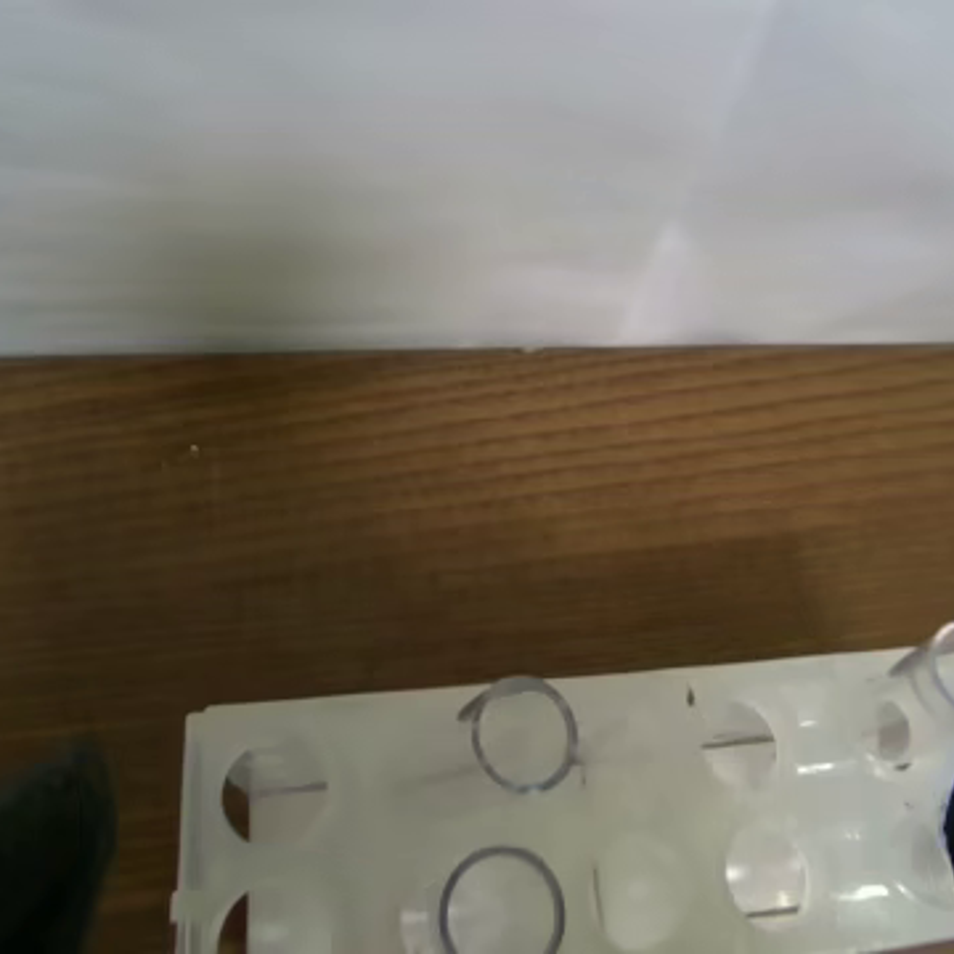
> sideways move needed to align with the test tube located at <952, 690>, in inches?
right by 2.6 inches
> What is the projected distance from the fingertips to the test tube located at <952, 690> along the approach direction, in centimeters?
about 4.3 centimeters
